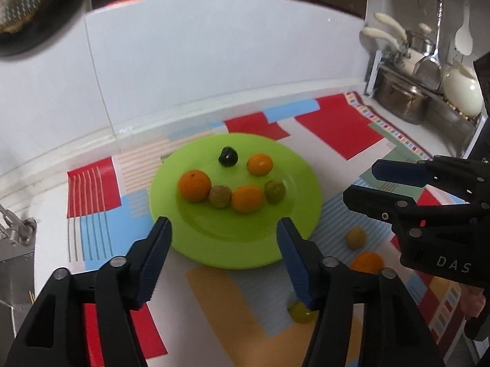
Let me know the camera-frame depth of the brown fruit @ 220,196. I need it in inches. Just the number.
9.5
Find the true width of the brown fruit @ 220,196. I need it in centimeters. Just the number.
2.6
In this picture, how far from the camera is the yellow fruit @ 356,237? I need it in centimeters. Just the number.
19.9
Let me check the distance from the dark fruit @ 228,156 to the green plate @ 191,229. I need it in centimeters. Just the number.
11.6
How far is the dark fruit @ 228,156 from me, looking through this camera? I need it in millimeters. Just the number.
295
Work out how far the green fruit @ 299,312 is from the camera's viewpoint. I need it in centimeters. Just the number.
14.6
